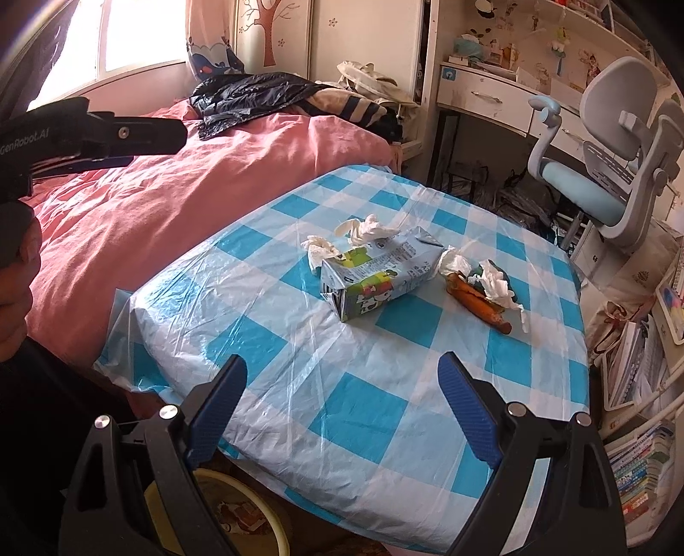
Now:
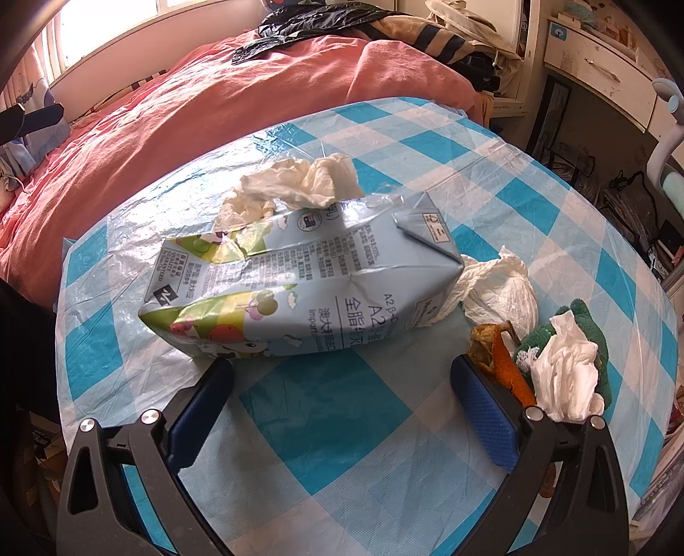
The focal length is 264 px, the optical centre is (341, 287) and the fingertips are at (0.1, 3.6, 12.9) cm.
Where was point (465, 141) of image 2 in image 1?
[403, 193]
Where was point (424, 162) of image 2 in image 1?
[388, 211]
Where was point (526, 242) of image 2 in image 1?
[454, 240]
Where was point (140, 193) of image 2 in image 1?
[199, 247]
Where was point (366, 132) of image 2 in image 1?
[346, 197]
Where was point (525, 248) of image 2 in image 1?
[454, 243]
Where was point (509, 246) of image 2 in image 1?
[447, 245]
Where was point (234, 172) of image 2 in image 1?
[282, 229]
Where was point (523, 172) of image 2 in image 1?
[441, 204]
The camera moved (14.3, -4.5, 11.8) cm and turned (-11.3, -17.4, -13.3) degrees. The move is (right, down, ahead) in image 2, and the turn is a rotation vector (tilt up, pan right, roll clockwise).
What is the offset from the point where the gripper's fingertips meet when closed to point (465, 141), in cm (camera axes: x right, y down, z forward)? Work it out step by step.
Match in image 1: (403, 193)
Lens distortion: too large to triangulate
Estimated depth ≈ 23.1 cm
Right of the camera ≈ 13.4 cm
Down from the camera ≈ -15.9 cm
Offset = (right, down, depth) - fingertips = (13.4, -15.9, 23.1) - (0.1, 3.6, 12.9) = (13.3, -19.5, 10.2) cm
Between the fingers? no
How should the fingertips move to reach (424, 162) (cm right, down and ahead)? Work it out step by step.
Match in image 1: (388, 211)
Lens distortion: large, but it has little effect on this depth
Corrected for the turn = (388, 211) rotated by (11.3, 17.4, 13.3) degrees = (514, 163)
Parallax in x = 514 - 424 = 90 px
Pixels from centre = 514 - 341 = 173 px
Depth = (focal length * move right - pixels from centre * move ahead) / parallax = (264 * 14.3 - 173 * 11.8) / 90 = (3775.2 - 2041.4) / 90 = 1733.8 / 90 = 19.3 cm
Right of the camera ≈ 6.8 cm
Down from the camera ≈ -10.4 cm
Offset = (right, down, depth) - fingertips = (6.8, -10.4, 19.3) - (0.1, 3.6, 12.9) = (6.7, -14.0, 6.4) cm
Between the fingers? no
